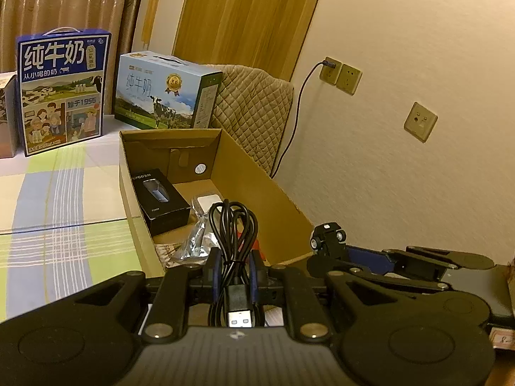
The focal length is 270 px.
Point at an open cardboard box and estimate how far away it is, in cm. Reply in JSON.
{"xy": [272, 192], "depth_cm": 42.0}
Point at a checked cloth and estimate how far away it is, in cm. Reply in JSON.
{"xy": [48, 192], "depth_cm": 42.8}
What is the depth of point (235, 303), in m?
0.120
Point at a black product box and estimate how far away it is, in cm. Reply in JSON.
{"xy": [160, 199], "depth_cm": 43.9}
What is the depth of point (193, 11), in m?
0.655
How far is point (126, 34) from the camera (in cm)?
121.1
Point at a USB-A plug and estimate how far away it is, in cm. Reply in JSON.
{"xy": [240, 319], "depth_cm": 11.5}
